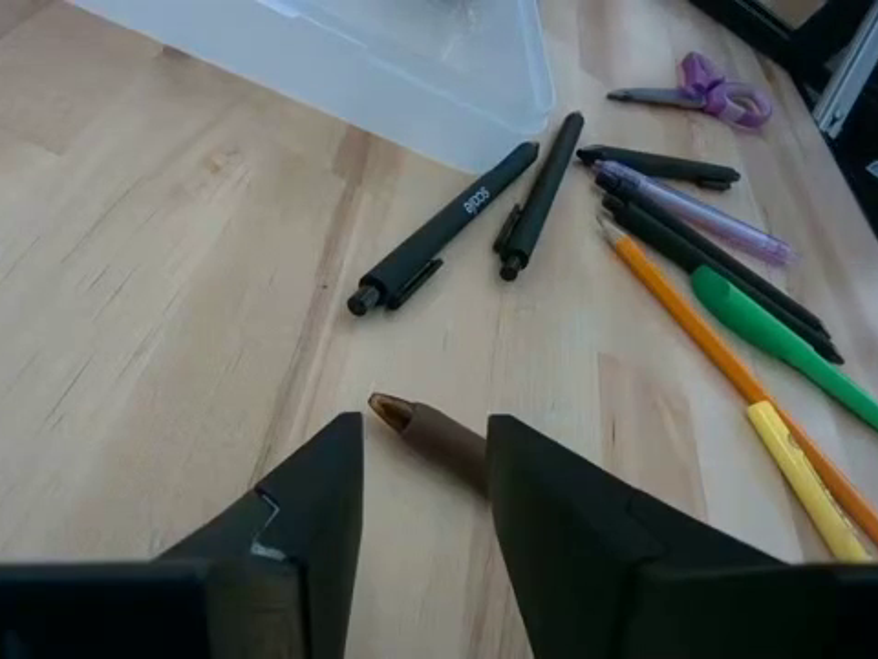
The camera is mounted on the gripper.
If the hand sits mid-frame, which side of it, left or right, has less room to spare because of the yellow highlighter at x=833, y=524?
Right.
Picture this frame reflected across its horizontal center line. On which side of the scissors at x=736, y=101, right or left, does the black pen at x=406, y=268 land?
Left.
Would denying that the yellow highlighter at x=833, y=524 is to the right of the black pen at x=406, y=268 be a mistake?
Yes.
